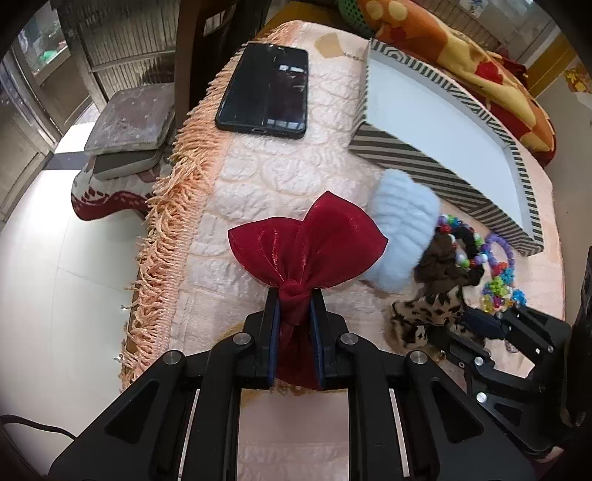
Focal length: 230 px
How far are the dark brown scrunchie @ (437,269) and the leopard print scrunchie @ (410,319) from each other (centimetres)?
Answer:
4.7 cm
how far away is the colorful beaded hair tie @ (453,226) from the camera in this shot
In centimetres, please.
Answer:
16.9 cm
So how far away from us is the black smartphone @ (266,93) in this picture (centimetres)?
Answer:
17.3 cm
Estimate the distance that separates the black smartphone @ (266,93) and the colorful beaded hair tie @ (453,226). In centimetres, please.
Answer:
20.7 cm
